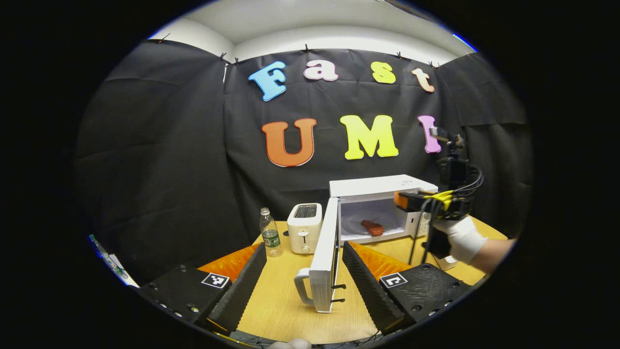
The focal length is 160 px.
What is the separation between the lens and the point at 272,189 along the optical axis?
83.0 cm

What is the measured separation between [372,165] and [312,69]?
31.18 inches

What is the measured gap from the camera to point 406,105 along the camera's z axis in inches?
30.80

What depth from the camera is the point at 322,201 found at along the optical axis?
84.2cm

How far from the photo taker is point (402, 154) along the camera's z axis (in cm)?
81.9

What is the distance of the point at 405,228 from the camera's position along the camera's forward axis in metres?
0.478

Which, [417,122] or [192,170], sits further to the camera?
[417,122]

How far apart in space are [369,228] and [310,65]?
1100mm

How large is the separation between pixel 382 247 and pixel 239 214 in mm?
755

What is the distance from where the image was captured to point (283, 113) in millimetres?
804

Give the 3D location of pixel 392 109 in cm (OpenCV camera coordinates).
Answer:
(54.1, -48.7, 80.4)

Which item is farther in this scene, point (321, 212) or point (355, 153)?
point (355, 153)

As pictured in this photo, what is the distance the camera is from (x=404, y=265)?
0.260 feet

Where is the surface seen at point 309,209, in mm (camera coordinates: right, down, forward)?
(5, 142, 573)

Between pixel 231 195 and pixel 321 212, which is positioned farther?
pixel 231 195

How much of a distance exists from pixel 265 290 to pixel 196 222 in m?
0.507

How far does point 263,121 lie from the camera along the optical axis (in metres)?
0.799
